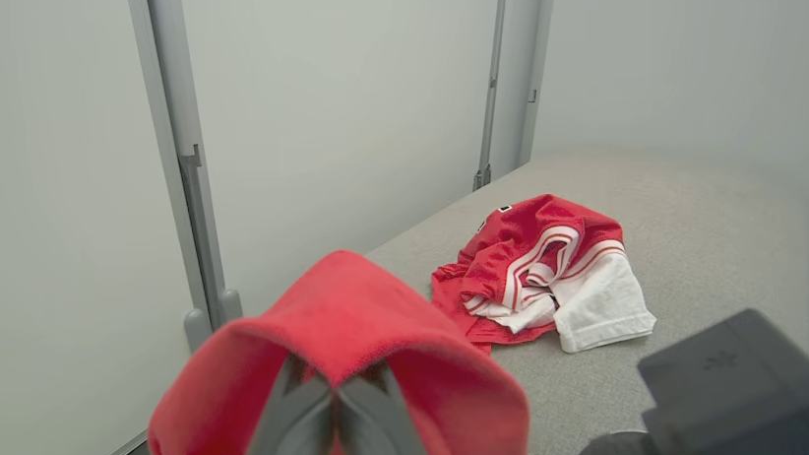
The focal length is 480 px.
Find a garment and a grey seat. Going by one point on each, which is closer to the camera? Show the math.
Garment: at (540, 278), depth ≈ 50.6 cm
Grey seat: at (712, 221), depth ≈ 72.3 cm
Compare the depths: 50.6 < 72.3
Answer: garment
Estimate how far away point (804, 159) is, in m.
1.05
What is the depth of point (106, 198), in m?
0.63
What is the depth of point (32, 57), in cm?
51.9
